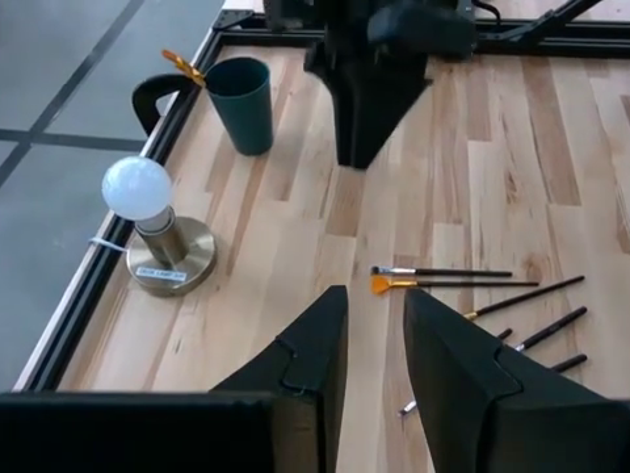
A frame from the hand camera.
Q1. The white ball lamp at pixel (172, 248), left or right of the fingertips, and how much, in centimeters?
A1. Left: 18.5 centimeters

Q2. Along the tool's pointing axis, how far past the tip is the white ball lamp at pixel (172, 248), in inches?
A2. About 12.6 inches

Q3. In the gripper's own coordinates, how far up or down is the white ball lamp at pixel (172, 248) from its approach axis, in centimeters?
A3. Down: 10.5 centimeters

